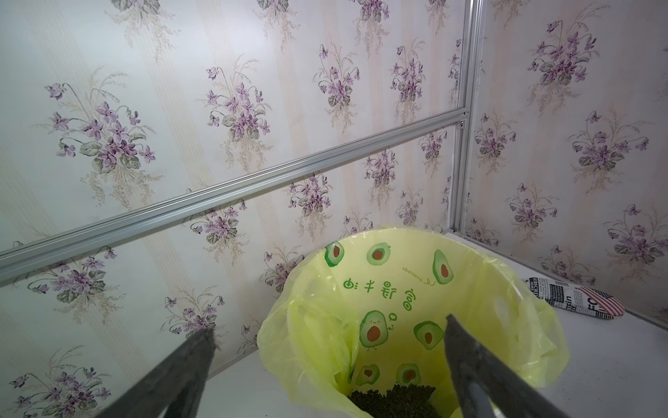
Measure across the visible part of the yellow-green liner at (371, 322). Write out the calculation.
Physical size ≈ 30.9 cm
Edges: (263, 322), (560, 322)
Size in the image = 560 - 263 = 297 px
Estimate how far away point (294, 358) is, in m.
0.227
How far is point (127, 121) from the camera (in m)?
0.374
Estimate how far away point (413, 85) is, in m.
0.651
